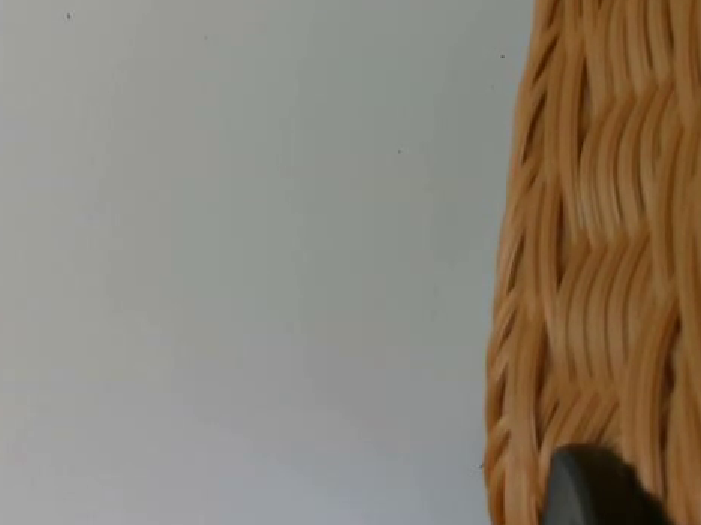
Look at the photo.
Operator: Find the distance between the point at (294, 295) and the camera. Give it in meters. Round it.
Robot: 0.26 m.
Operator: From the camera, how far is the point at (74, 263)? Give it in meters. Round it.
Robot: 0.23 m.
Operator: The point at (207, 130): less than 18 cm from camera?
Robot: Nope.
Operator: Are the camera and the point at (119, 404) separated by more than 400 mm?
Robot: Nope.
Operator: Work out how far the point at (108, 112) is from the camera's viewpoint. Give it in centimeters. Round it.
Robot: 24 cm.
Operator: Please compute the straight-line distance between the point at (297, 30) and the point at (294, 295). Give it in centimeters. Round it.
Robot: 8 cm.
